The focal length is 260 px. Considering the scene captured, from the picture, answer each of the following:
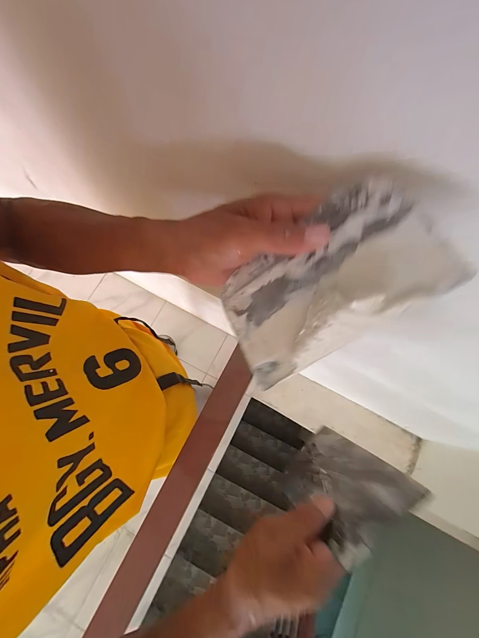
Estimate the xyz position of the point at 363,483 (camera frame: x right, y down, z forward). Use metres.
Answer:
(0.115, 0.153, 0.234)

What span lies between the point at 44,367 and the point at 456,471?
1.533 meters

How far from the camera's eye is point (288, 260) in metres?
0.195

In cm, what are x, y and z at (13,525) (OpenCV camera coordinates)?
(-15.7, 14.3, 17.2)

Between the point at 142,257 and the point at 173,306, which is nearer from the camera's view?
the point at 142,257

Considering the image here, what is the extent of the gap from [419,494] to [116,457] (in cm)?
30.8

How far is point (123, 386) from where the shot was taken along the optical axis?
35.0 cm

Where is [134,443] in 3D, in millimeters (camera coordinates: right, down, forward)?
(-137, 162, 329)

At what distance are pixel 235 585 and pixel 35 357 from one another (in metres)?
0.276

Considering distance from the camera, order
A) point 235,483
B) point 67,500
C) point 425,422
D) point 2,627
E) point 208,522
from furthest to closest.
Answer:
point 235,483, point 208,522, point 425,422, point 67,500, point 2,627

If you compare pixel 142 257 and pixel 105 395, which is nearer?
pixel 142 257

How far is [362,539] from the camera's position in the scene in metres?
0.196

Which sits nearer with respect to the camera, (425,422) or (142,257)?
(142,257)

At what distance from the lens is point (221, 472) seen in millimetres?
2491

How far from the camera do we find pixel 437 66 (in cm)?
29.4

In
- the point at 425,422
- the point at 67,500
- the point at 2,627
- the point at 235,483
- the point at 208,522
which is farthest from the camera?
the point at 235,483

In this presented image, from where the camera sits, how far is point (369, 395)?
3.694ft

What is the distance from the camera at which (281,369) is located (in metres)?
0.186

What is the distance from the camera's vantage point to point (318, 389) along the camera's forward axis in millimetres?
1298

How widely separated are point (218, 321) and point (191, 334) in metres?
0.226

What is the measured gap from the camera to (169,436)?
0.446 meters

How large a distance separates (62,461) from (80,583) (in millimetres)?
1344

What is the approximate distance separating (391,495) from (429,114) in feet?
1.489
